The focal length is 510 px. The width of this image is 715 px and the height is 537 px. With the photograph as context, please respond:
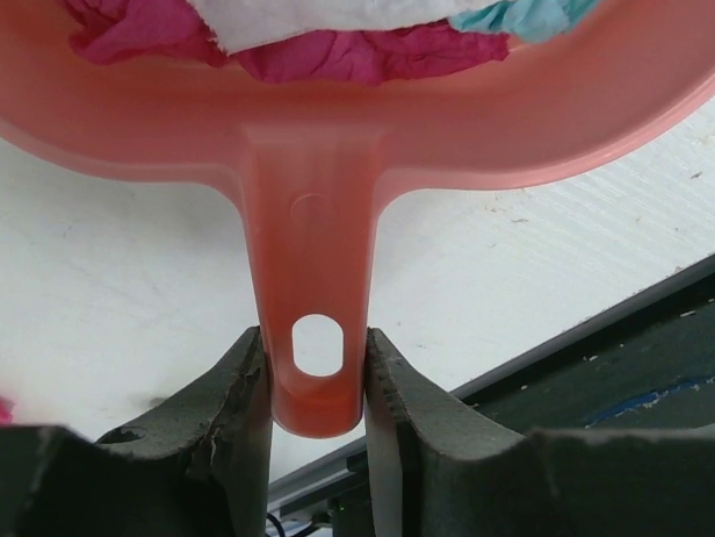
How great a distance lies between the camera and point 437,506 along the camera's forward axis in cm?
5.1

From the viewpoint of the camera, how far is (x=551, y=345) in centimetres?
24.5

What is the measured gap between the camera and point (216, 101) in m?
0.093

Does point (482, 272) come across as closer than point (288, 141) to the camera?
No

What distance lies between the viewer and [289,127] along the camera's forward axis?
9.1 centimetres

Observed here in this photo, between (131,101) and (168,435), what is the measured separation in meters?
0.061

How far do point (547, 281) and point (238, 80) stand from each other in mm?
137

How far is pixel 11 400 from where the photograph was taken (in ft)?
0.829

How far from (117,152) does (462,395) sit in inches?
8.99

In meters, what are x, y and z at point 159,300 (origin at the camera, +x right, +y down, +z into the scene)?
(-0.076, 0.012, 0.188)

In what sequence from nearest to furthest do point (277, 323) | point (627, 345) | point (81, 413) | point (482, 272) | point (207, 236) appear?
point (277, 323) < point (207, 236) < point (482, 272) < point (627, 345) < point (81, 413)

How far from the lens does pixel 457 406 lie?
0.088m

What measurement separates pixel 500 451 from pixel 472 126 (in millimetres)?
71

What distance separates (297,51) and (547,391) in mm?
235

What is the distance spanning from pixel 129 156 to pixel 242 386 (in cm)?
4.7

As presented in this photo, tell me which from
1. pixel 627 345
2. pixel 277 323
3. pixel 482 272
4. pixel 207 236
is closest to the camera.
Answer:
pixel 277 323

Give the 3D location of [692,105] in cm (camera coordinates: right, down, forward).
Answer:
(5.5, -2.7, 8.6)

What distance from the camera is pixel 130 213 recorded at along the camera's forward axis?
0.151 metres

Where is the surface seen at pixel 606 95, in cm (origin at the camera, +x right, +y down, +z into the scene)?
(4.4, -3.0, 9.1)

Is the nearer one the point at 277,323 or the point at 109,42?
the point at 109,42

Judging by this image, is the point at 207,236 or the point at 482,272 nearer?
the point at 207,236

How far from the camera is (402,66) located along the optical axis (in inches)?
3.71

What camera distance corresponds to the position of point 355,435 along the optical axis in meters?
0.308
